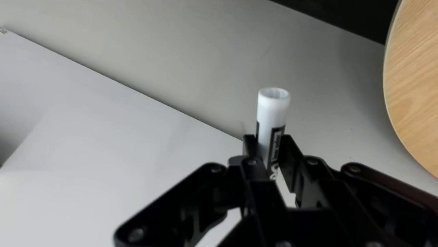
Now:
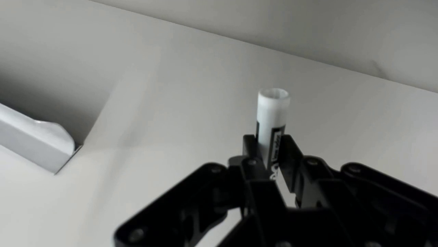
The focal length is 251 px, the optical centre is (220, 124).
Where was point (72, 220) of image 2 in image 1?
out of view
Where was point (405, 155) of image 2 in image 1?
hidden
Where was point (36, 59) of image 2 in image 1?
out of view
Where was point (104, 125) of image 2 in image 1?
[21, 153]
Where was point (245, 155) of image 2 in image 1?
on the gripper
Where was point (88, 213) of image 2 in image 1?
out of view
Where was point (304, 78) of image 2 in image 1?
[183, 132]
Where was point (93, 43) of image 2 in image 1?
[28, 83]
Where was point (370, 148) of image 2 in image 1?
hidden
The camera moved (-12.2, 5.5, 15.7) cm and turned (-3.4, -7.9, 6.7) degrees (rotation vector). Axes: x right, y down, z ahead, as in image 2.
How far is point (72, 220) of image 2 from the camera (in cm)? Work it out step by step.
In image 1: out of view, so can't triangulate
Depth by eye: about 23.4 cm
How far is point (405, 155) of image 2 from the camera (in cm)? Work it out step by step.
In image 1: hidden, so can't triangulate
Depth by eye: about 28.2 cm
